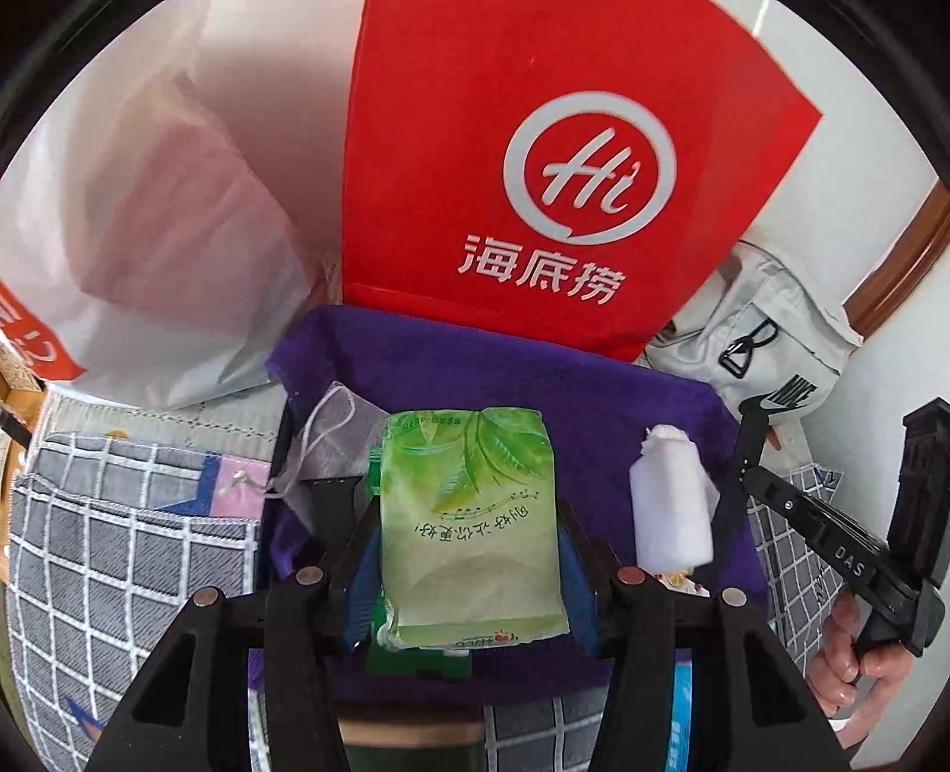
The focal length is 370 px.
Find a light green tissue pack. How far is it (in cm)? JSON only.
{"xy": [466, 483], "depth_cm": 10.5}
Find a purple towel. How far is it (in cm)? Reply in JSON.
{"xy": [598, 405], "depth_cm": 26.1}
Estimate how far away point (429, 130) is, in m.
0.120
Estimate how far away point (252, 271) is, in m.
0.152
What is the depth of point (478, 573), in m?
0.097
